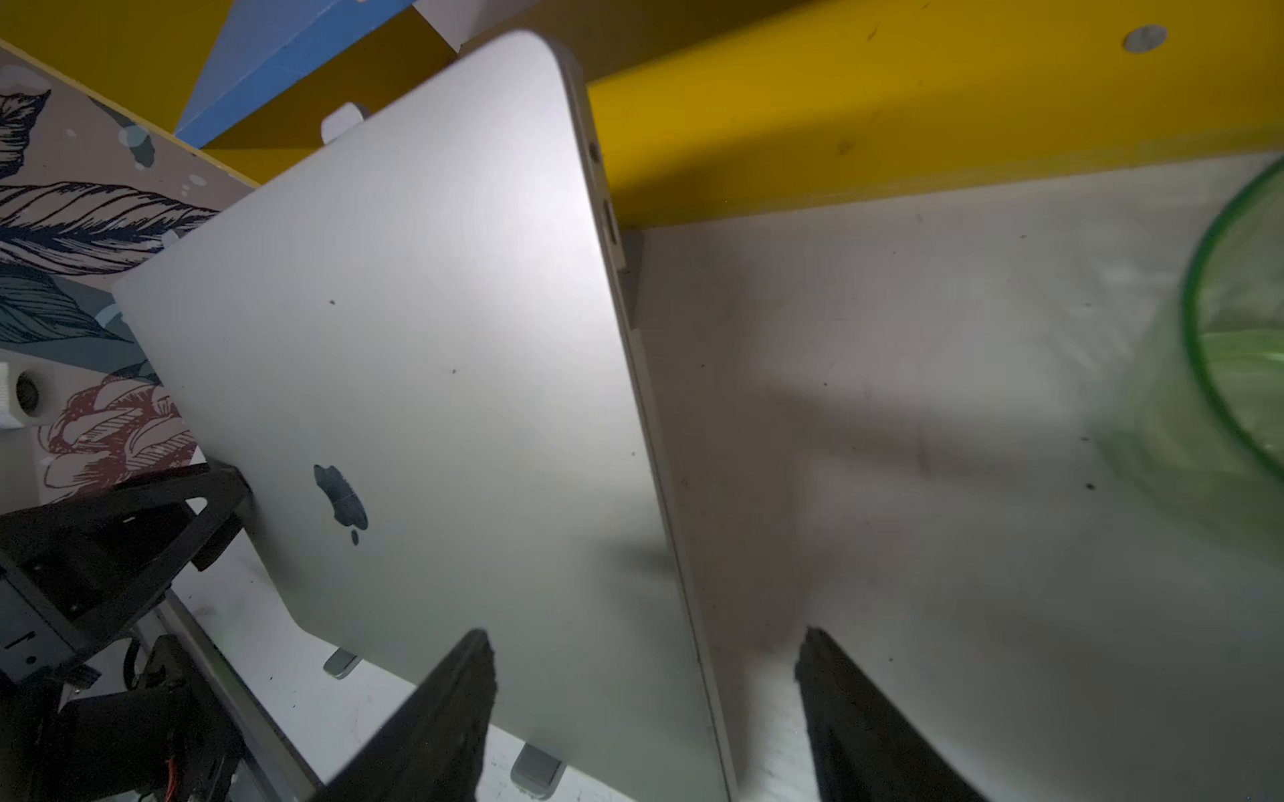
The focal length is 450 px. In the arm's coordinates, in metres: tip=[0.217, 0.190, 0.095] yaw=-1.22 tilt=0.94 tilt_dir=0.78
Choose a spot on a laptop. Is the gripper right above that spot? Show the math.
Laptop: at (381, 329)
Going straight down, the gripper lands at: (681, 644)
Error right in the image ≈ -0.066 m
Error up in the image ≈ 0.074 m
Image right, in the arm's axes = (cos(yaw), sin(yaw)) = (cos(-1.22), sin(-1.22)) = (0.344, -0.939)
Image up, in the arm's axes = (-sin(yaw), cos(yaw)) = (0.939, 0.344)
Move = error right · image right + error up · image up = -0.066 · (0.344, -0.939) + 0.074 · (0.939, 0.344) = (0.047, 0.087) m
Goal = tip + move = (0.217, 0.190) + (0.047, 0.087) = (0.264, 0.277) m
Distance to move = √(0.047² + 0.087²) = 0.099 m
Lined up (within 0.02 m)? 0.099 ≥ 0.02, so no
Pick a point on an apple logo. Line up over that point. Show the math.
Apple logo: at (350, 513)
Going straight down, the gripper lands at: (681, 644)
Error right in the image ≈ -0.139 m
Error up in the image ≈ 0.037 m
Image right, in the arm's axes = (cos(yaw), sin(yaw)) = (cos(-1.22), sin(-1.22)) = (0.344, -0.939)
Image up, in the arm's axes = (-sin(yaw), cos(yaw)) = (0.939, 0.344)
Move = error right · image right + error up · image up = -0.139 · (0.344, -0.939) + 0.037 · (0.939, 0.344) = (-0.013, 0.143) m
Goal = tip + move = (0.217, 0.190) + (-0.013, 0.143) = (0.204, 0.333) m
Distance to move = √((-0.013)² + 0.143²) = 0.144 m
Lined up before the move (within 0.02 m)? 0.144 ≥ 0.02, so no
